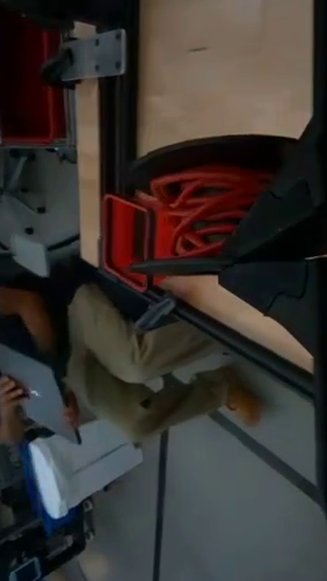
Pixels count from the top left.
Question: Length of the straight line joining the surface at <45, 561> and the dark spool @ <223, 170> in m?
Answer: About 4.26 metres.

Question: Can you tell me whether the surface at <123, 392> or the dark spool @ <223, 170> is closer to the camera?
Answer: The dark spool @ <223, 170>.

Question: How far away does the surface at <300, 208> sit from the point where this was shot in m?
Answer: About 0.06 metres.

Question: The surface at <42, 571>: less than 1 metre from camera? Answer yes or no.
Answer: No.

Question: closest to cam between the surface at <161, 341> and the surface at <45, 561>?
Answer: The surface at <161, 341>.

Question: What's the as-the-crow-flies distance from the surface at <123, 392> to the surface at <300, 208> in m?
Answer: About 1.21 metres.

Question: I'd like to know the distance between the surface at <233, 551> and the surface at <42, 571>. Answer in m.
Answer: About 2.36 metres.

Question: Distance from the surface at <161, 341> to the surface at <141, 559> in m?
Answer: About 2.66 metres.

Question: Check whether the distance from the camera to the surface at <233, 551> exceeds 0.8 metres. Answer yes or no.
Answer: Yes.

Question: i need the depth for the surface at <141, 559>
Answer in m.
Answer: About 2.89 metres.

